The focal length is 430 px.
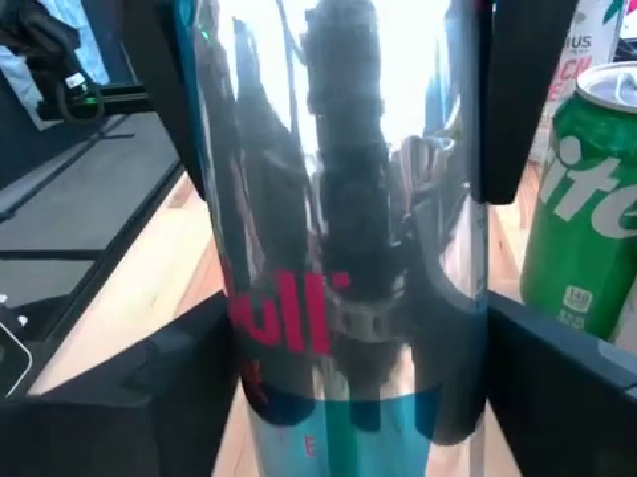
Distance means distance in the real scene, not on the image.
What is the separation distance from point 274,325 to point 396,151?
36 mm

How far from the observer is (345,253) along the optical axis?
0.226 feet

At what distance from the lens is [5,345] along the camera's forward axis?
0.227 m

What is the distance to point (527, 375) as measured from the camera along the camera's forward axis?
7.9 centimetres

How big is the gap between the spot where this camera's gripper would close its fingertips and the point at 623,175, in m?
0.125

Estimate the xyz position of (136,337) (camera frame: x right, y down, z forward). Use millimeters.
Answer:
(-109, 59, 259)

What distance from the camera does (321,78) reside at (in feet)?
0.202

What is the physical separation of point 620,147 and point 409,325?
0.456 feet

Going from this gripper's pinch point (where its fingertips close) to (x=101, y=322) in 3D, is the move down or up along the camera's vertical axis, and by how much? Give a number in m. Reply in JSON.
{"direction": "down", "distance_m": 0.035}

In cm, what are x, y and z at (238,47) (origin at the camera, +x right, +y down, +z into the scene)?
(-1.2, -2.8, 6.4)

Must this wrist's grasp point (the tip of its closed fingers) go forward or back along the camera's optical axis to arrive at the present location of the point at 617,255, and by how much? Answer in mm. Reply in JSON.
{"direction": "forward", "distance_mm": 73}

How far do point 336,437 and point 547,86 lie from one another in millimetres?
68

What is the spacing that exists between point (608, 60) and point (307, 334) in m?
0.341

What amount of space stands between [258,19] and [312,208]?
0.093ft

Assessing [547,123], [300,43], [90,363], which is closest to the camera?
[300,43]

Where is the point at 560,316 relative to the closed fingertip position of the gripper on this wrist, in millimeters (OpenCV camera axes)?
(110, 21, 106)

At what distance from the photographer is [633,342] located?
153 millimetres

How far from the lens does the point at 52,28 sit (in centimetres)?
52.7

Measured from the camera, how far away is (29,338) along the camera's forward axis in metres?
0.255

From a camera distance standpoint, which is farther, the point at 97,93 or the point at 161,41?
the point at 97,93

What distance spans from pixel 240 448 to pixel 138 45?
0.574ft

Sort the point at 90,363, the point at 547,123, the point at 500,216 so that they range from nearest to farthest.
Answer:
1. the point at 90,363
2. the point at 500,216
3. the point at 547,123

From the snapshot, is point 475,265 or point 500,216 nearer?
point 475,265

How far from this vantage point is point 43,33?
1.711ft

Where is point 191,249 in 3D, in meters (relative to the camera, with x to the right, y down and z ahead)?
(-0.094, 0.008, 0.321)

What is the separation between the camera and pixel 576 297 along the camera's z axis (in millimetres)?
204

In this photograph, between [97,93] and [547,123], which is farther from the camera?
[97,93]
